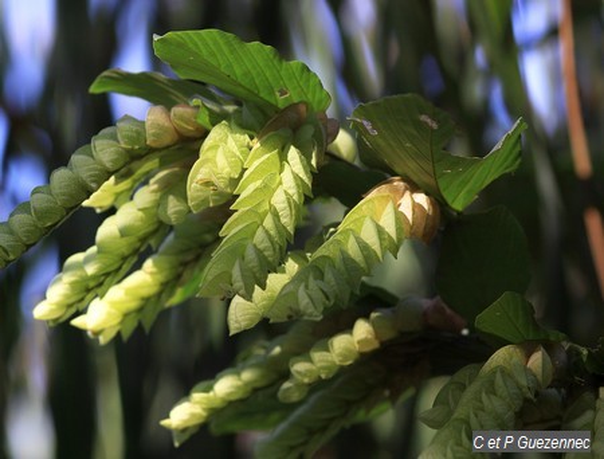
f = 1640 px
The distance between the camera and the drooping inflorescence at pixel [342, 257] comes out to 64.9 cm.
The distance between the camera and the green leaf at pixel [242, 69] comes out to 72.1 cm.
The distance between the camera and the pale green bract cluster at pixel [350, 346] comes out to 75.4 cm.
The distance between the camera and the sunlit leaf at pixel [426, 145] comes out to 70.8 cm.
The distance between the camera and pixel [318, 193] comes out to 77.7 cm.
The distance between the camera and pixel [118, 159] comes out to 71.4 cm.
